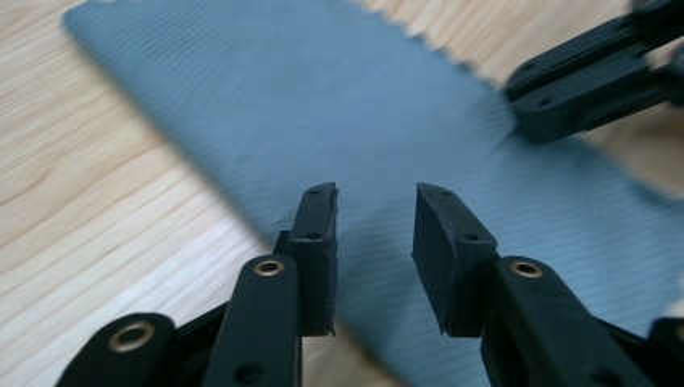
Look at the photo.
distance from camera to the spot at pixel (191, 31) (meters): 0.16
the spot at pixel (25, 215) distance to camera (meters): 0.12
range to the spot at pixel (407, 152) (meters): 0.14
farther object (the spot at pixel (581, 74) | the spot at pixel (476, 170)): spot at pixel (476, 170)
